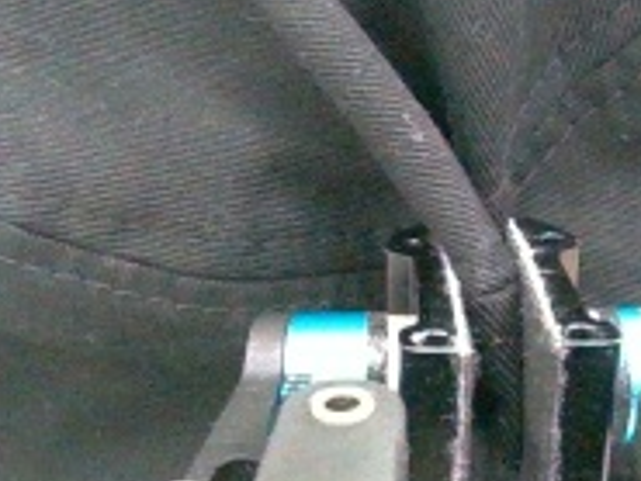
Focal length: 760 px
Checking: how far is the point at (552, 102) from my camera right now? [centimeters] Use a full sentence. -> The point at (552, 102) lies at roughly 12.3 cm from the camera.
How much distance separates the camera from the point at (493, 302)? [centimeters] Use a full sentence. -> The distance between the lens and the point at (493, 302) is 9.4 cm.
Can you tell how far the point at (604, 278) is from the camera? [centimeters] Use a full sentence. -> The z-distance from the camera to the point at (604, 278) is 13.2 cm.
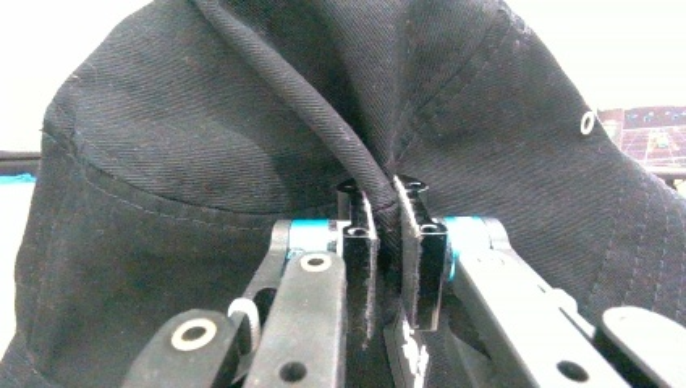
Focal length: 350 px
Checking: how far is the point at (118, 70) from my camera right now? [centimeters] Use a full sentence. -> The point at (118, 70) lies at roughly 12.7 cm from the camera.
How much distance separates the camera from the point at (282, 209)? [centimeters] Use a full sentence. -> The distance between the lens and the point at (282, 209) is 12.5 cm.
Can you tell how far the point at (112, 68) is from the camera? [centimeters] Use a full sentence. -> The z-distance from the camera to the point at (112, 68) is 12.8 cm.
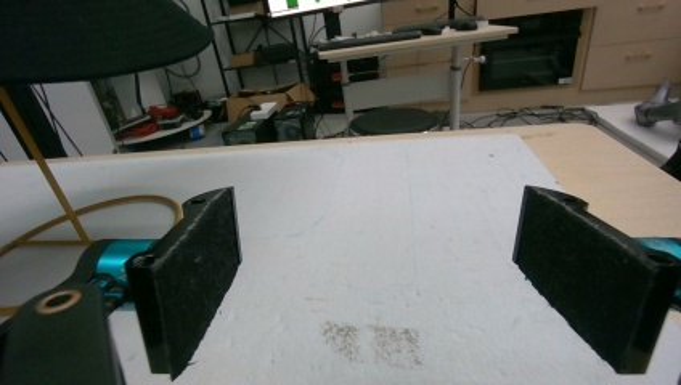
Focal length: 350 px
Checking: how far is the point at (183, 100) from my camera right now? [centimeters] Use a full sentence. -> The point at (183, 100) lies at roughly 327.3 cm from the camera.
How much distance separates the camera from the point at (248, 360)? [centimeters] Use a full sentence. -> The distance between the lens and the point at (248, 360) is 17.7 cm.
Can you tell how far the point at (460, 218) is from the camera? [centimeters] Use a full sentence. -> The z-distance from the camera to the point at (460, 218) is 26.3 cm.
